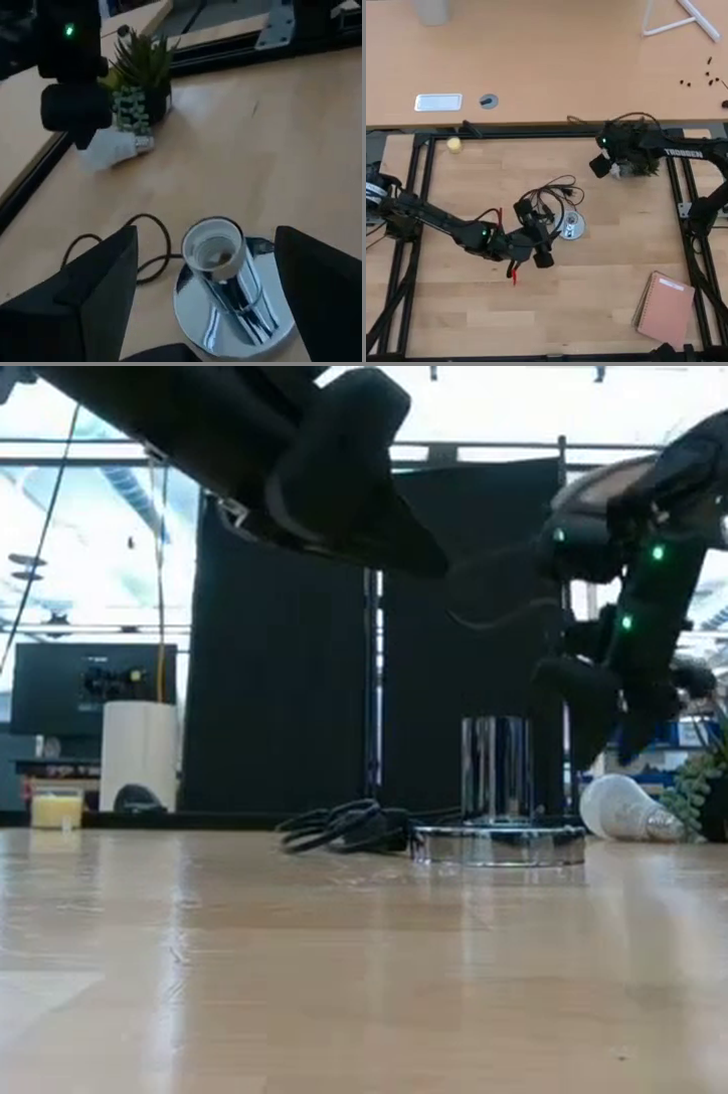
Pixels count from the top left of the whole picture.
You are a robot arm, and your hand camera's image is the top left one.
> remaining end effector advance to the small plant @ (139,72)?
0.338 metres.
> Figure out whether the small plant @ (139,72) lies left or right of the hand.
Left.
